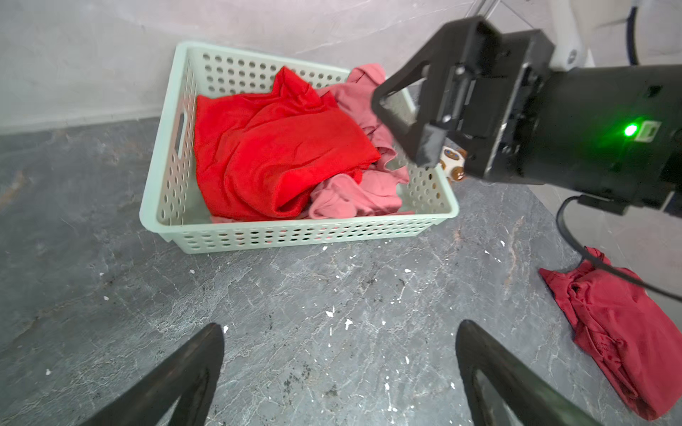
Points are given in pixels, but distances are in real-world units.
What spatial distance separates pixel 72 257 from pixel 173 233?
0.121m

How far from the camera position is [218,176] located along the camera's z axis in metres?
0.277

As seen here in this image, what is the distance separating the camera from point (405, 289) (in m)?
0.325

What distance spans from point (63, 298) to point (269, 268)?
0.184 m

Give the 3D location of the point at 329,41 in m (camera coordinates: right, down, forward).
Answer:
(-0.020, -0.268, 0.423)

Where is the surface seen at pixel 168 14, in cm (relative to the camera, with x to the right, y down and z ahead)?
(-20.7, -21.2, 28.6)

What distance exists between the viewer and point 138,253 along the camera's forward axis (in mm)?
255

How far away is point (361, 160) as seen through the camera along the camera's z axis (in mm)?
313

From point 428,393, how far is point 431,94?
11.85 inches

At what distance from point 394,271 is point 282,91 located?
299 millimetres

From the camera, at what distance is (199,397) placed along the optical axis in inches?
3.10

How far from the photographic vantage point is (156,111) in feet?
1.123

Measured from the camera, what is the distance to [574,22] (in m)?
0.112

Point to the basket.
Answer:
(295, 233)

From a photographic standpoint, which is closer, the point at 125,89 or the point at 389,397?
the point at 389,397

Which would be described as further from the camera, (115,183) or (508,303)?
(508,303)

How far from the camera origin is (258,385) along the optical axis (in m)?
0.232

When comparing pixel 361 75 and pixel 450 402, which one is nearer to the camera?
pixel 450 402
